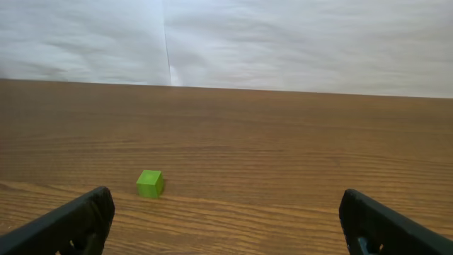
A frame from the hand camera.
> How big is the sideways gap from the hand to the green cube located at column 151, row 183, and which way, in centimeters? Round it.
About 11 cm to the left, I think.
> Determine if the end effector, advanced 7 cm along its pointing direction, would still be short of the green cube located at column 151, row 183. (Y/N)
Y
